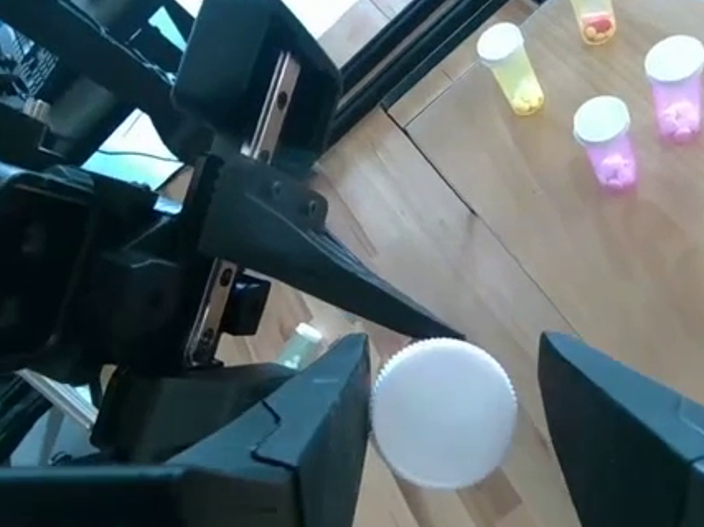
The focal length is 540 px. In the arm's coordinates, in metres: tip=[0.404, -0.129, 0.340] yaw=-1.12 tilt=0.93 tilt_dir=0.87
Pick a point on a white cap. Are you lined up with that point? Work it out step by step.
White cap: at (442, 410)
Spot straight below the gripper: (465, 352)
Offset right in the picture ≈ -0.001 m
Offset up in the picture ≈ -0.013 m
Picture right, in the arm's axes = (cos(yaw), sin(yaw)) = (cos(-1.12), sin(-1.12)) = (0.436, -0.900)
Picture up, in the arm's axes = (-sin(yaw), cos(yaw)) = (0.900, 0.436)
Move = offset right × picture right + offset up × picture up = -0.001 × (0.436, -0.900) + (-0.013) × (0.900, 0.436) = (-0.012, -0.005) m
Goal = tip + move = (0.404, -0.129) + (-0.012, -0.005) = (0.392, -0.134) m
Distance to move = √((-0.012)² + (-0.005)²) = 0.013 m
Lined up (within 0.02 m)? 0.013 < 0.02, so yes
